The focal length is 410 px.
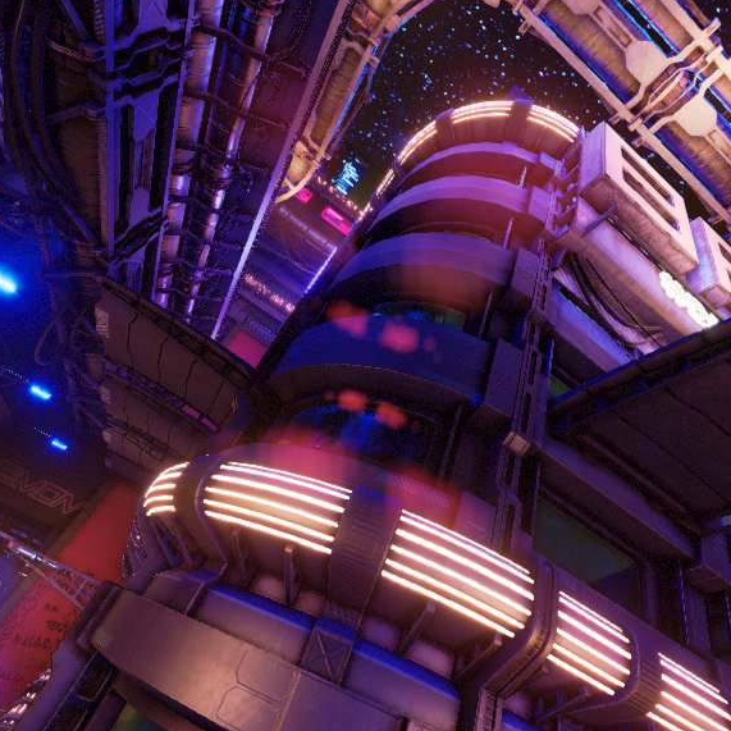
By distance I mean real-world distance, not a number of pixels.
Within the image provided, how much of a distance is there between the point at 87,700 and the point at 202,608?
218cm

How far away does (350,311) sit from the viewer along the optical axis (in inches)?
389

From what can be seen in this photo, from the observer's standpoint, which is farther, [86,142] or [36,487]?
[36,487]

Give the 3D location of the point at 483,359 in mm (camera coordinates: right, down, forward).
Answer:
(2019, -99, 6952)

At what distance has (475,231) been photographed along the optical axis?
34.4 feet

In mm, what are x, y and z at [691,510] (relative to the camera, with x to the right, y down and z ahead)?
(6220, 2762, 7619)

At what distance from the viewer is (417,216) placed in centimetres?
1103

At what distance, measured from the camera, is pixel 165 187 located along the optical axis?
11519 millimetres

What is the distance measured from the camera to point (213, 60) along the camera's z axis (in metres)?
11.0

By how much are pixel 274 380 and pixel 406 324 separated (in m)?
2.84

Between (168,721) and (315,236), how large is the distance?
45024 mm

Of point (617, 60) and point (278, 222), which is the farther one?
point (278, 222)

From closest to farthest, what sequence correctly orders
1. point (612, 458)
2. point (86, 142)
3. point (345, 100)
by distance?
point (612, 458)
point (86, 142)
point (345, 100)

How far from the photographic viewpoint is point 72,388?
19744 mm

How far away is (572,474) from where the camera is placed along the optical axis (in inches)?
271

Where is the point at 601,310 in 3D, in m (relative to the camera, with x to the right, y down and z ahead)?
(5.45, -1.26, 9.38)

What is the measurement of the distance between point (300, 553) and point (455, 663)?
217 cm

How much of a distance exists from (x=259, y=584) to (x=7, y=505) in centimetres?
2883

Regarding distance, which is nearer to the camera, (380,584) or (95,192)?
(380,584)

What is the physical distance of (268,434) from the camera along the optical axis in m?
7.82

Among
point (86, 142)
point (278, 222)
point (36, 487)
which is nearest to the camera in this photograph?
point (86, 142)

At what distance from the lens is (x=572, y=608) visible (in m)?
4.51

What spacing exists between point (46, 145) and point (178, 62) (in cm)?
317
